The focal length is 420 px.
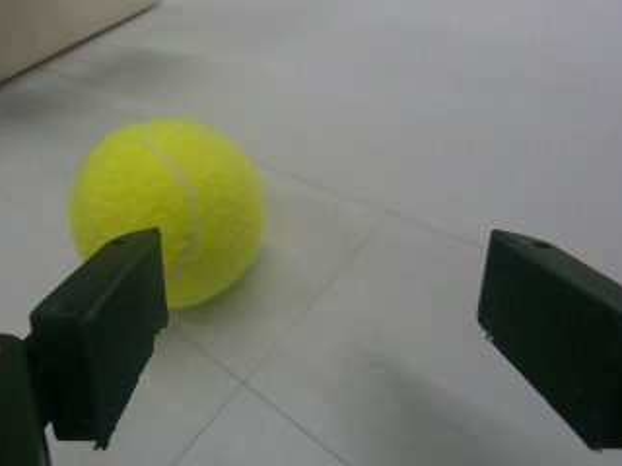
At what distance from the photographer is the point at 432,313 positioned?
14.8cm

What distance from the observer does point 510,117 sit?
0.728 ft

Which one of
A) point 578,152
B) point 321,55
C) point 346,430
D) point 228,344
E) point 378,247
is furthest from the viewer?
point 321,55

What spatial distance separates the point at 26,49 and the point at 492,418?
1.377 ft

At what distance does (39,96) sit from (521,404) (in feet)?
1.227

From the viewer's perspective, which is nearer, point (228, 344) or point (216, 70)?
point (228, 344)

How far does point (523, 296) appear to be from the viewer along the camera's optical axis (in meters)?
0.087

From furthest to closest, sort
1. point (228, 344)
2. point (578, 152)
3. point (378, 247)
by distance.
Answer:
point (578, 152) → point (378, 247) → point (228, 344)

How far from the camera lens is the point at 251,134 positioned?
9.48 inches

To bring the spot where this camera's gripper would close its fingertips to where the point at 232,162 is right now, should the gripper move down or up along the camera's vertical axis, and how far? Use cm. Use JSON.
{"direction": "up", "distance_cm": 3.0}

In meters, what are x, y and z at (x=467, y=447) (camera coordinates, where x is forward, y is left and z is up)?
(0.118, -0.043, -0.059)

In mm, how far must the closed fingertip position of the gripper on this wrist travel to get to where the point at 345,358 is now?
45

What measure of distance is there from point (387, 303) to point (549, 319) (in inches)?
2.96

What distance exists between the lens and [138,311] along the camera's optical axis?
7.9 centimetres

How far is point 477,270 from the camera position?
15.8 cm

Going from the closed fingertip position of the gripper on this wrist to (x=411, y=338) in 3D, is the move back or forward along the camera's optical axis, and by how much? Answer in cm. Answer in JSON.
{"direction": "forward", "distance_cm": 3.0}

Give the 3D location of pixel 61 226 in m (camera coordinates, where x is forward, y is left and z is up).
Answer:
(0.206, 0.127, 0.003)

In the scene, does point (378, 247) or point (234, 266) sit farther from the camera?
point (378, 247)

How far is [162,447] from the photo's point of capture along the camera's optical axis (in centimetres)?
12.6

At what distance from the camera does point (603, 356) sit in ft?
0.225

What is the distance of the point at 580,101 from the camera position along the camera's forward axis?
0.224 meters

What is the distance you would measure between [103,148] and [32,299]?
0.088m

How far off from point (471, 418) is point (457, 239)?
70 mm

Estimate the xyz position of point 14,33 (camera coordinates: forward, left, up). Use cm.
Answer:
(32.7, 24.2, 16.3)

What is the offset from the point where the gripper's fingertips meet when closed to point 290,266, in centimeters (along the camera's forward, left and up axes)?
(5.7, 1.0, -0.7)

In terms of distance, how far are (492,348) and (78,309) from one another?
122mm
